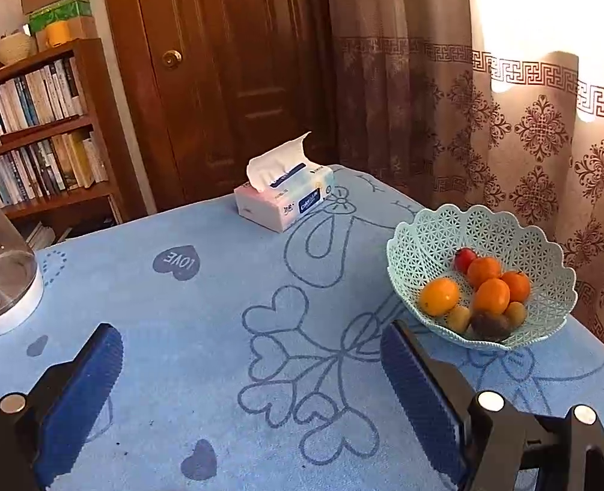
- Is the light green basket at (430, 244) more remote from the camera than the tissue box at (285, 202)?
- no
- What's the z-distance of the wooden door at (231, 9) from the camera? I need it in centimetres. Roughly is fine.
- around 112 centimeters
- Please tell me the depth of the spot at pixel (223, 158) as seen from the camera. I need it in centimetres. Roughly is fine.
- around 142 centimeters
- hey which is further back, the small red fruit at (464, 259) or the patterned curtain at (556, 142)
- the patterned curtain
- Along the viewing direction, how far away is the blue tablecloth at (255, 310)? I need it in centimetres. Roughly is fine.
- around 39 centimeters
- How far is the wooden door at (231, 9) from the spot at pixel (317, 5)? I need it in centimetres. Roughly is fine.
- around 32 centimeters
